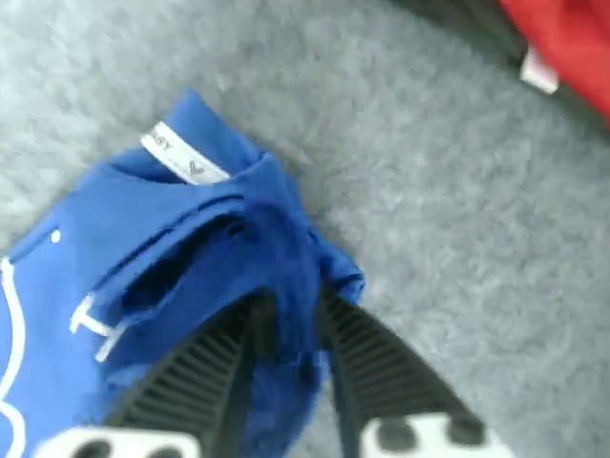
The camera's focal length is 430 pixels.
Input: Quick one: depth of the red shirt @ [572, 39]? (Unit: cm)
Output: Approximately 12.6 centimeters
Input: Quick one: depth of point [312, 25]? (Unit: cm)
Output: Approximately 16.4 centimeters
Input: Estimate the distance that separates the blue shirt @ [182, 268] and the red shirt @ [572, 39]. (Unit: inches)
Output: Approximately 5.6 inches
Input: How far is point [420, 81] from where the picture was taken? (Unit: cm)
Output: Approximately 16.6 centimeters
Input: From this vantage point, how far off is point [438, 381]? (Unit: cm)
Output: Approximately 8.8 centimeters
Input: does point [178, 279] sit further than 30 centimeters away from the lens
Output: No
